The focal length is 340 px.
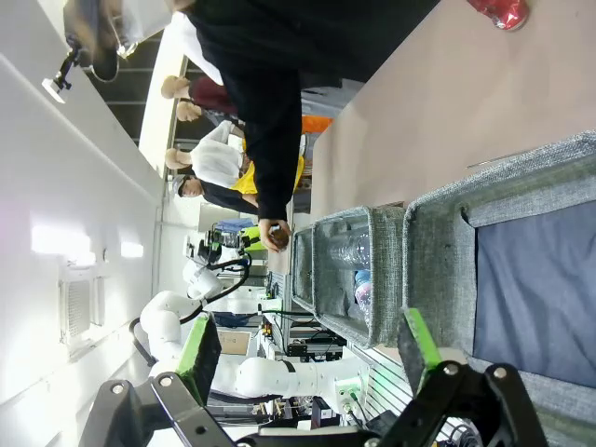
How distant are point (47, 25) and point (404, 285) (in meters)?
2.709

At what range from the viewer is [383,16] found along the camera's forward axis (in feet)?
1.857

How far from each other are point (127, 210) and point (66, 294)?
1846 millimetres

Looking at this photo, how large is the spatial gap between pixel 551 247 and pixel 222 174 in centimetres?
255.6

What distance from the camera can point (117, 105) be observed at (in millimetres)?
4496

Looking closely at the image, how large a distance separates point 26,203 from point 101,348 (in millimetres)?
1821

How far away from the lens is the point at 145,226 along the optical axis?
4826mm

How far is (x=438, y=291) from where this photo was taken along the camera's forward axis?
401 mm

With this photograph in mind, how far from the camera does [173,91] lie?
2.021 metres

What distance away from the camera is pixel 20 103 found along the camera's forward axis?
1.527 m

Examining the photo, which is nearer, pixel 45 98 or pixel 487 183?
pixel 487 183

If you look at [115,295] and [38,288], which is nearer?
[38,288]

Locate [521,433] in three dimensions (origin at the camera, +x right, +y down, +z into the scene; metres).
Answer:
(0.062, 0.057, 0.067)

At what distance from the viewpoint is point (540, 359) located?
253mm

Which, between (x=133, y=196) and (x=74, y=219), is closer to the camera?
(x=74, y=219)

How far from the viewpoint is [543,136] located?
0.272 m

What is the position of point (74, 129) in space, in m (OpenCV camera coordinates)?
(-1.926, -0.859, 2.371)
